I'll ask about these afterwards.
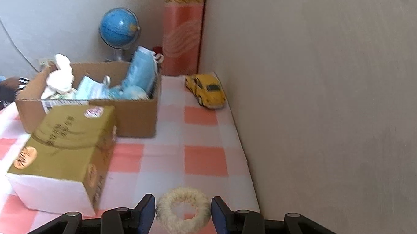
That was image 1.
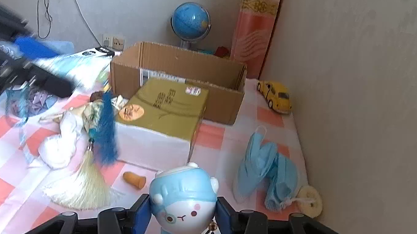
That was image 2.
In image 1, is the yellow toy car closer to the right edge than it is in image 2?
no
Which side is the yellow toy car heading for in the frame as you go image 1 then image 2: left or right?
right
